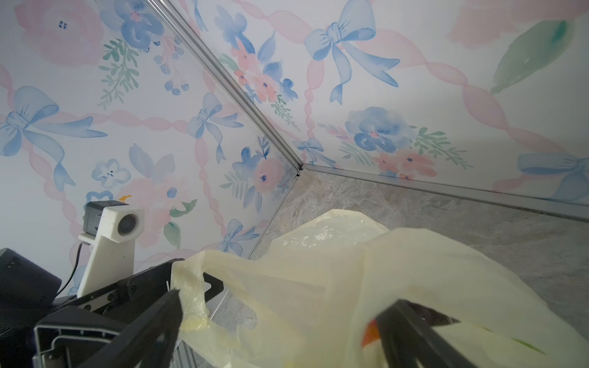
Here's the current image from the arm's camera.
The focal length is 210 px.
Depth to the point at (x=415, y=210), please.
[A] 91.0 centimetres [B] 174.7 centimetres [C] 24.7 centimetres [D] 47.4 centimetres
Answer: D
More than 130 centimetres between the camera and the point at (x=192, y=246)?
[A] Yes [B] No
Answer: B
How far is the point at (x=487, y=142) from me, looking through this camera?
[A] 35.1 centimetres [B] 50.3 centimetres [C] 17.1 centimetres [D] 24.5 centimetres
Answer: A
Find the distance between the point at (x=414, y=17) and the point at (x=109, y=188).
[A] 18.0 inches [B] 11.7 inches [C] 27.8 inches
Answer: C
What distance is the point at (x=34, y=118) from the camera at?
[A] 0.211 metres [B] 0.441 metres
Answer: B
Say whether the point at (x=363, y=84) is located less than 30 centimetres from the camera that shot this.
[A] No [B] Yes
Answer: A
